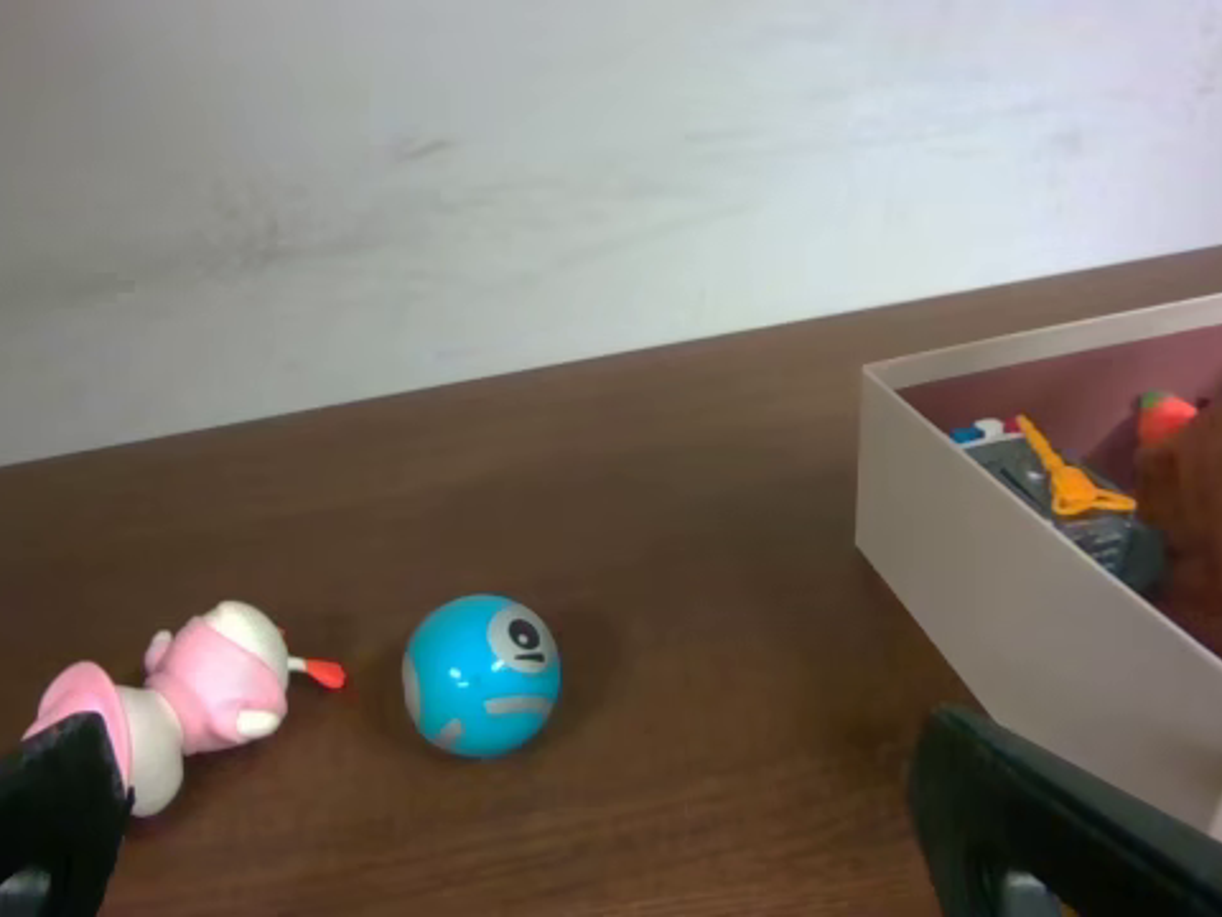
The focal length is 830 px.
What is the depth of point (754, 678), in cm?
32.8
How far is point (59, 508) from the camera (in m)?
0.566
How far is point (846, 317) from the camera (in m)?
0.614
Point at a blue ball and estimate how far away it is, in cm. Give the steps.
Pixel: (479, 661)
Opposite edges: (481, 597), (481, 757)
Span in pixels = 757 - 597 = 160 px
Actual span ≈ 5.6 cm
Distance from the camera = focal length * actual span / span in pixels = 830 * 5.6 / 160 = 29.1 cm
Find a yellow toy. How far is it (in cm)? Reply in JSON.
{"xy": [1078, 495], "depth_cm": 27.2}
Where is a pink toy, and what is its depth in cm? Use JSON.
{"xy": [207, 709], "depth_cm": 32.0}
